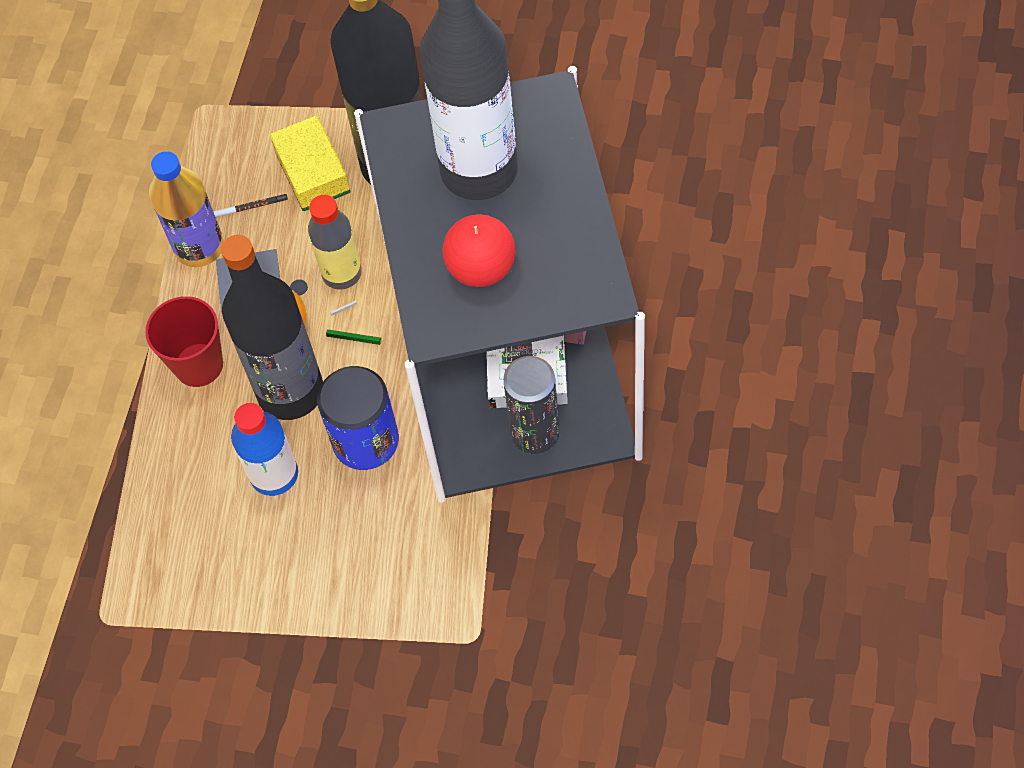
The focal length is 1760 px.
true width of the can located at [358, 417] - 0.2 feet
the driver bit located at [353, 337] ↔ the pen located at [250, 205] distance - 0.7 feet
